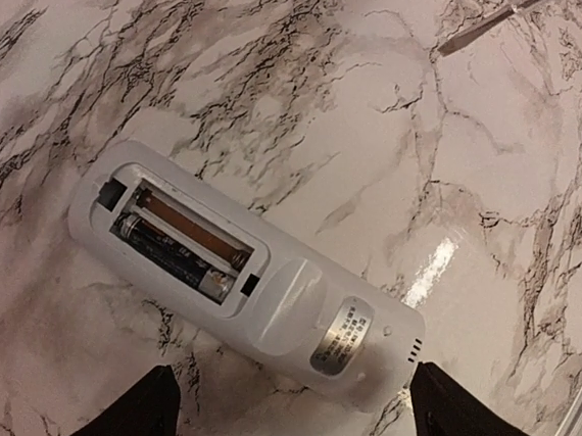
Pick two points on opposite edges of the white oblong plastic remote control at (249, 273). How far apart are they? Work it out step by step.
True size ≈ 4.2 cm
Endpoints: (212, 334), (277, 228)
Apparent size = √((277 - 212)² + (334 - 228)²) = 124 px
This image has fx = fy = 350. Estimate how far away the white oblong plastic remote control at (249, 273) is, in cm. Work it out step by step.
Distance from the camera = focal length × true size / apparent size = 350 × 4.2 / 124 = 11.9 cm
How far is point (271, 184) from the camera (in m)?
0.136
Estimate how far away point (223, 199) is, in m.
0.119
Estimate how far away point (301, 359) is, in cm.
10.5
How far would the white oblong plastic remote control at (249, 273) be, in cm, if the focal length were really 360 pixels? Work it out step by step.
Distance from the camera = focal length × true size / apparent size = 360 × 4.2 / 124 = 12.2 cm
